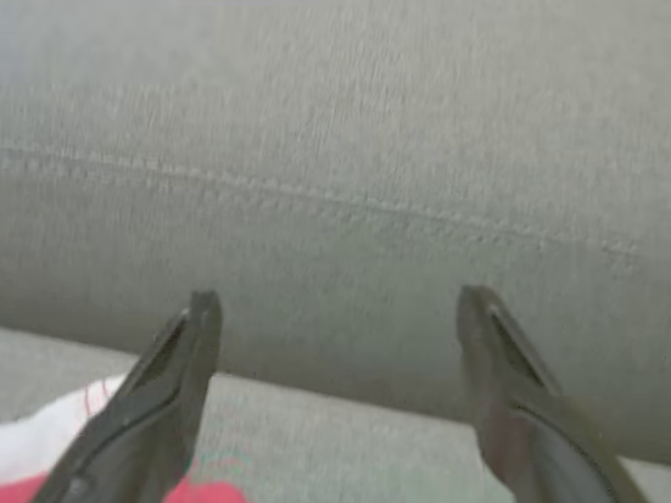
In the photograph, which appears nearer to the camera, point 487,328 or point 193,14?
point 487,328

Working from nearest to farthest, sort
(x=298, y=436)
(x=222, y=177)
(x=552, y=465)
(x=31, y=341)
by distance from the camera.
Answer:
(x=552, y=465), (x=298, y=436), (x=31, y=341), (x=222, y=177)

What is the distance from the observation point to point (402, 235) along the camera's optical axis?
26.8 centimetres

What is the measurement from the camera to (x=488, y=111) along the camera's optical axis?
285 millimetres

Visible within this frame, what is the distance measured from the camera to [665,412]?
297 millimetres

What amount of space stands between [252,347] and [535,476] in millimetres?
227

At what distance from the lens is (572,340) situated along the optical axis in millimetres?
281

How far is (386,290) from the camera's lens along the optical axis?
276 millimetres

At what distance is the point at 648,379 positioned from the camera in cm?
28.8

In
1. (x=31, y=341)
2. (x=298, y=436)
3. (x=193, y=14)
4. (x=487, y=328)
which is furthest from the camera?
(x=193, y=14)

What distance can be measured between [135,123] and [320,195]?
0.089 m

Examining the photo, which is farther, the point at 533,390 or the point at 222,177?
the point at 222,177

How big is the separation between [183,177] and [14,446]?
0.143m

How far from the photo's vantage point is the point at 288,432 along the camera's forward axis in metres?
0.174

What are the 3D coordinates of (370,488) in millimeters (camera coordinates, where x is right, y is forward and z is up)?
(10, 161, -64)

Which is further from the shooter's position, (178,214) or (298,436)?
(178,214)

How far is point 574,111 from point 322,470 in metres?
0.217

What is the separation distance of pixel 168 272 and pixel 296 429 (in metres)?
0.129

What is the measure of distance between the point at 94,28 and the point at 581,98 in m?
0.239

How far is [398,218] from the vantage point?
0.267m

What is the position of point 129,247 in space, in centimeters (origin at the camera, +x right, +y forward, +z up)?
(-9.4, 27.4, 0.2)

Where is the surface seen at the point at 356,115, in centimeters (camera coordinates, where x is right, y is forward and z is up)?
(1.0, 27.6, 6.2)

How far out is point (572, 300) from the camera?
10.80 inches
